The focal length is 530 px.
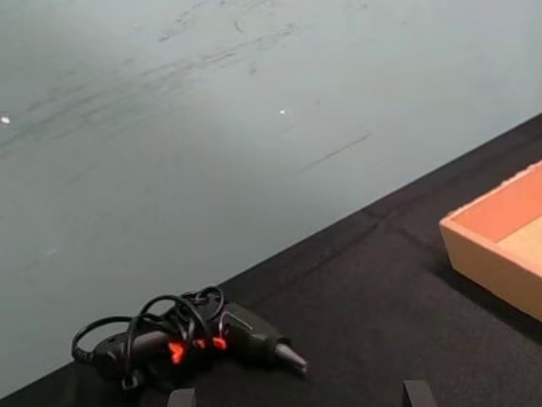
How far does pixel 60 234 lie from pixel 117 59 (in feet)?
0.767

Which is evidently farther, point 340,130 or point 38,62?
point 340,130

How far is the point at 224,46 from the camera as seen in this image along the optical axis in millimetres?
664

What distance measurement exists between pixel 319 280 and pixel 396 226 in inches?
3.18

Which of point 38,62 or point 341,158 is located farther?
point 341,158

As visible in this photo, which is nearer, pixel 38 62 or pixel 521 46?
pixel 38 62

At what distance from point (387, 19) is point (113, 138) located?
1.310ft

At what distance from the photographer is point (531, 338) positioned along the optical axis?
0.286m

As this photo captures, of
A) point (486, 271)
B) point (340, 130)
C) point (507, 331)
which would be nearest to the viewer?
point (507, 331)

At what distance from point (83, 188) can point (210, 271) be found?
210mm

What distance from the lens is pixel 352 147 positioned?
2.500 feet

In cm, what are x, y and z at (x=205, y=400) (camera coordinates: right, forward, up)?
(-4.2, 33.7, -12.5)

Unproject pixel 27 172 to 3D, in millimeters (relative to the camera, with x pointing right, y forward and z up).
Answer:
(-296, 644, 38)

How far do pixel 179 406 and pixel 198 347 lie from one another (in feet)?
0.653

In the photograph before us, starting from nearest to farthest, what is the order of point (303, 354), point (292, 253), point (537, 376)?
point (537, 376) → point (303, 354) → point (292, 253)

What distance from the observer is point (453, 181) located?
1.519 feet

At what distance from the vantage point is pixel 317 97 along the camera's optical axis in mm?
721

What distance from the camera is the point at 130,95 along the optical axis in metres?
0.651

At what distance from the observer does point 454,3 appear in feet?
2.414

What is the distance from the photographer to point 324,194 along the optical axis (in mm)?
773

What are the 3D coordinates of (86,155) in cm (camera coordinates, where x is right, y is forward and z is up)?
(-22.9, 65.8, 5.9)

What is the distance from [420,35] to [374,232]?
0.416 m

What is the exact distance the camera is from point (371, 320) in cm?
34.7
